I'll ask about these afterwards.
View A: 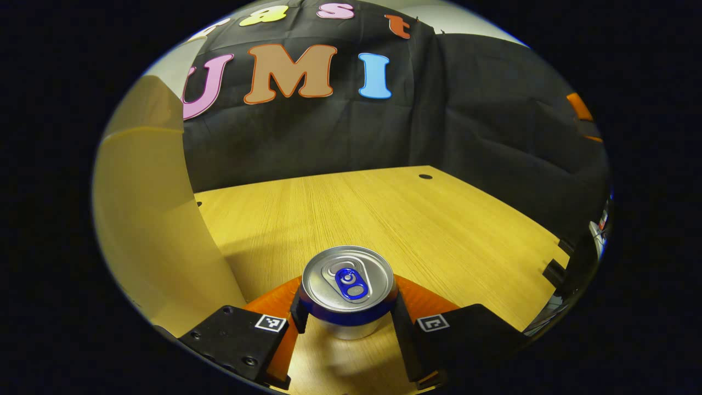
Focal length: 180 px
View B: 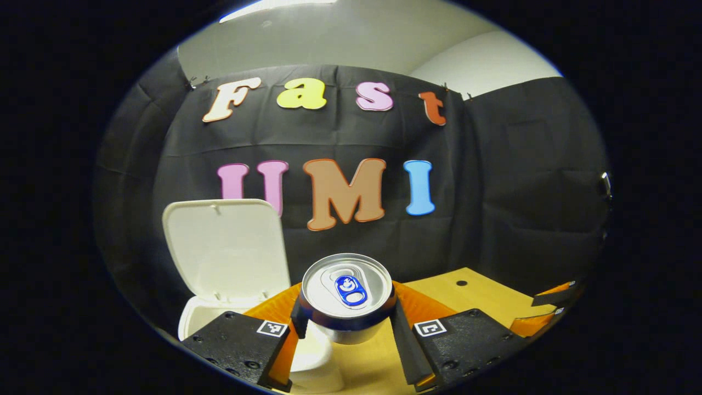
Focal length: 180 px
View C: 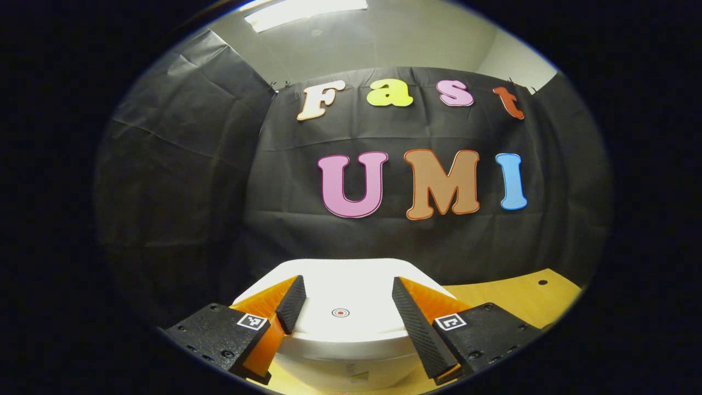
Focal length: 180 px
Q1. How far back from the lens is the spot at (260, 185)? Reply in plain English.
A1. In this image, the depth of the spot at (260, 185) is roughly 30.5 inches.

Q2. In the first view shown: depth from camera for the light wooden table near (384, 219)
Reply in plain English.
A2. Looking through the camera, the light wooden table near (384, 219) is about 14.6 inches away.

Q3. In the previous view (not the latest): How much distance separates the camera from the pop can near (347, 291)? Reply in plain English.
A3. The estimated depth of the pop can near (347, 291) from the camera is 4.0 inches.

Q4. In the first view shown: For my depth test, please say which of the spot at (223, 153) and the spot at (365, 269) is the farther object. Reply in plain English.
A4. Ranking the spot at (223, 153) and the spot at (365, 269) by depth, the farther comes out as the spot at (223, 153).

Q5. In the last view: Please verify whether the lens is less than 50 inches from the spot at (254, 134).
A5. Yes

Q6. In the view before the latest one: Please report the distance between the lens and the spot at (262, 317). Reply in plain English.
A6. The distance between the lens and the spot at (262, 317) is 2.6 inches.

